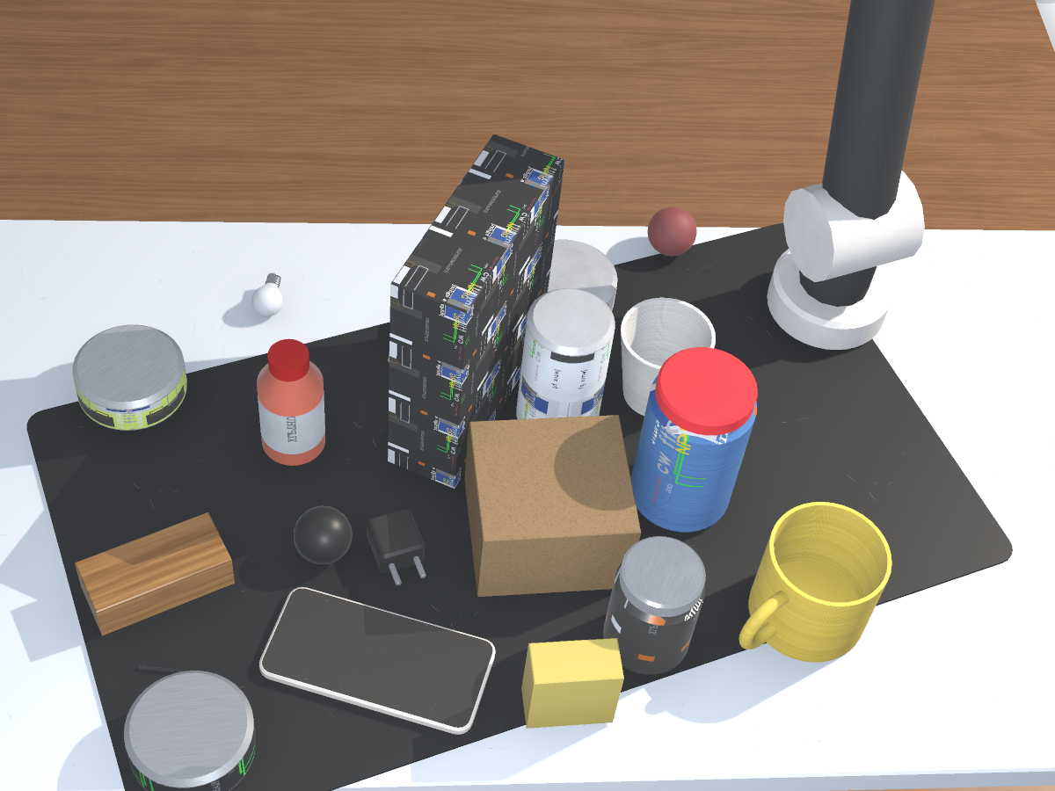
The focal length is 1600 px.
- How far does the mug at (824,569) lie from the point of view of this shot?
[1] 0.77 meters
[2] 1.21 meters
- [2]
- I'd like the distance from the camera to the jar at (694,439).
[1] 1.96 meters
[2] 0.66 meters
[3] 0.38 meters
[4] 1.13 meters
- [4]
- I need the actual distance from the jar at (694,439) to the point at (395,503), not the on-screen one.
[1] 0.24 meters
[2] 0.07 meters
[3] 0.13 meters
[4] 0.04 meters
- [1]
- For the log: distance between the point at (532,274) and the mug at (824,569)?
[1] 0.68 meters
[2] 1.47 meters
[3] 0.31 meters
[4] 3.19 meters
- [3]
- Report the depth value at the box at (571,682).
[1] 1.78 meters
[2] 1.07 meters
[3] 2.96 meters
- [2]
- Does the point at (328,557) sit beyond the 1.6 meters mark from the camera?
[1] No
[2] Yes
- [1]
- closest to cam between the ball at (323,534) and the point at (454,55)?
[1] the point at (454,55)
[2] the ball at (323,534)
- [2]
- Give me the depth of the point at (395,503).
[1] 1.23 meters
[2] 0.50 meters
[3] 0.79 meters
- [1]
